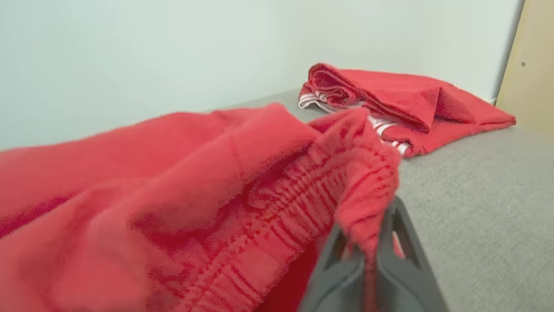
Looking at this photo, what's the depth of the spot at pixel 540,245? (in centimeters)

The range from the camera to the spot at pixel 540,245 is 27.8 cm.

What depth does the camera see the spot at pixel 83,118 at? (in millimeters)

The spot at pixel 83,118 has a depth from the camera of 569 mm.

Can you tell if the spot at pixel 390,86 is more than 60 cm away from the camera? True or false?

False.

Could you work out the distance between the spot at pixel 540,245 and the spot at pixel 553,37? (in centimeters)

Going straight from the spot at pixel 540,245 to the spot at pixel 553,37 covers 111.1 cm.

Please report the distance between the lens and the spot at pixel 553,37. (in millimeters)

Measured from the camera, the spot at pixel 553,37 is 1095 mm away.

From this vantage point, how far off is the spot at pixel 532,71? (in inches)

The spot at pixel 532,71 has a depth from the camera of 46.0 in.

